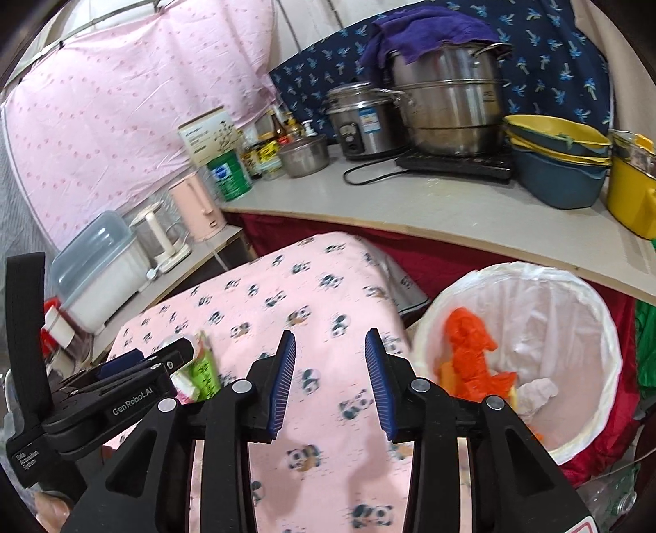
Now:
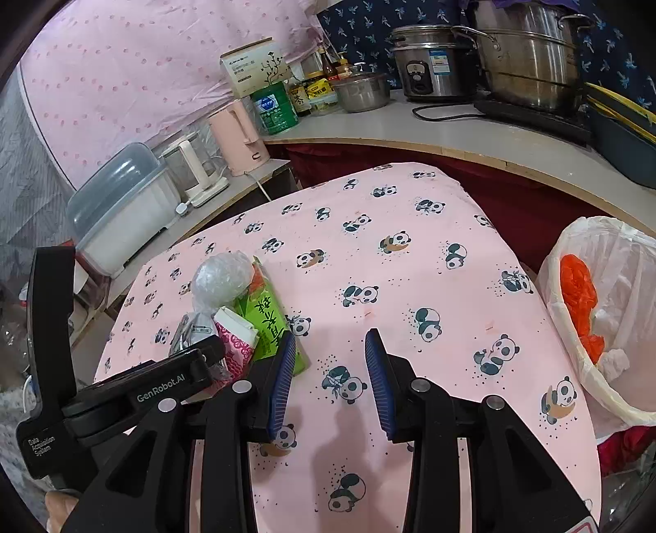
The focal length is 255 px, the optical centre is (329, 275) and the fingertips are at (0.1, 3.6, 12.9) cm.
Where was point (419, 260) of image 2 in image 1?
[314, 331]
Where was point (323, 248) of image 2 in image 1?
[249, 321]
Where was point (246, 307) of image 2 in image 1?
[193, 371]
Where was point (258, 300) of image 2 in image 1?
[200, 366]
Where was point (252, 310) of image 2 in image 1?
[196, 373]
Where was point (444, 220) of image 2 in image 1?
[339, 294]
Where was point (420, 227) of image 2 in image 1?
[320, 301]
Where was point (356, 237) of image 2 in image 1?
[273, 311]
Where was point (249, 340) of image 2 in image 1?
[190, 393]
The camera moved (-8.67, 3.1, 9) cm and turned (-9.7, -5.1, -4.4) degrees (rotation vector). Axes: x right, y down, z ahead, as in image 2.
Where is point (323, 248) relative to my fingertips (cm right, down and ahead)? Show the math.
Match in image 1: (249, 321)
Lens distortion: too large to triangulate
Depth by eye ≈ 31.2 cm
Right of the camera = (x − centre x) × depth / focal length = (323 − 329) × 31.2 / 255 = -0.7 cm
Down from the camera = (y − centre y) × depth / focal length = (248 − 275) × 31.2 / 255 = -3.3 cm
From the fingertips = (right, down, depth) − fingertips = (-0.7, -3.3, 31.2) − (0.1, 3.6, 12.9) = (-0.8, -6.9, 18.3) cm
Between the fingers? no
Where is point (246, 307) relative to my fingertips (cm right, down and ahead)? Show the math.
Match in image 1: (193, 371)
Lens distortion: too large to triangulate
Depth by eye ≈ 25.0 cm
Right of the camera ≈ -8.5 cm
Down from the camera ≈ 3.3 cm
From the fingertips = (right, down, depth) − fingertips = (-8.5, 3.3, 25.0) − (0.1, 3.6, 12.9) = (-8.6, -0.3, 12.1) cm
Between the fingers? no
